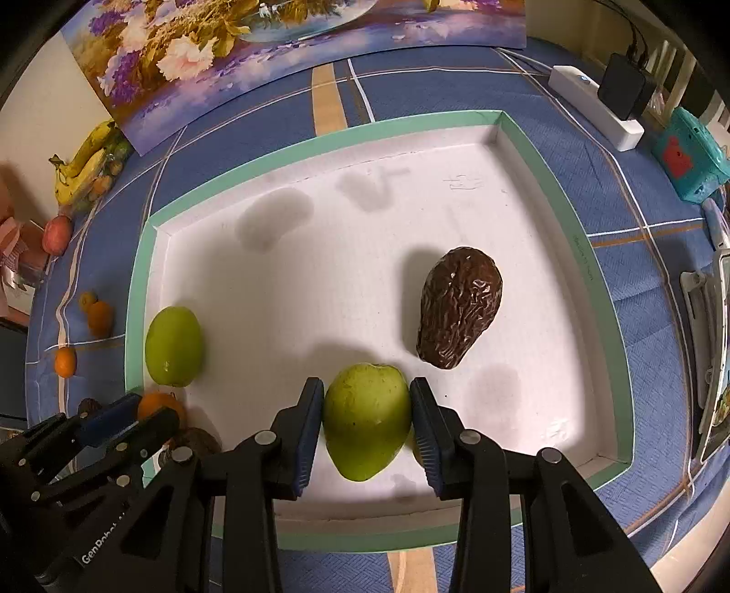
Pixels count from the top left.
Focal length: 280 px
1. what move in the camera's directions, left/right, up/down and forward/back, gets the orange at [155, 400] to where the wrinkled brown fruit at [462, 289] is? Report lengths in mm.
right: 172 mm; up: 65 mm; back: 22 mm
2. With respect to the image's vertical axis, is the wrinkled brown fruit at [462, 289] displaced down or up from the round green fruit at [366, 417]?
up
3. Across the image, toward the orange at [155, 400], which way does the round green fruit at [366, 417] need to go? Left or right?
left
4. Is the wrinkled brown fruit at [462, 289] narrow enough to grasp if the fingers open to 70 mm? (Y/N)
Y
